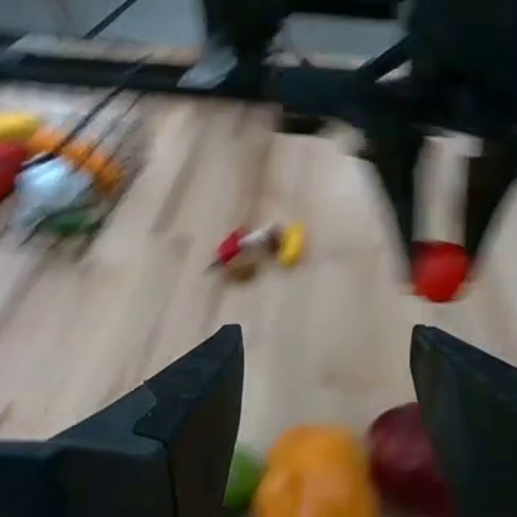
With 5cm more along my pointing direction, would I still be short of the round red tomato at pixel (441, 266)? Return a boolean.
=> True
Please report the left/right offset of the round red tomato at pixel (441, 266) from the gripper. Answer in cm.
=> 6.7 right
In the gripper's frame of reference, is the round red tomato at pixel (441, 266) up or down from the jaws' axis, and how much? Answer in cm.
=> 2.6 down
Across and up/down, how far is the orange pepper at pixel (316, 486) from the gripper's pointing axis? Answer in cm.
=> 0.5 right, then 13.3 down
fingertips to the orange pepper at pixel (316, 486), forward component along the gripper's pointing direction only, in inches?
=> 3.4
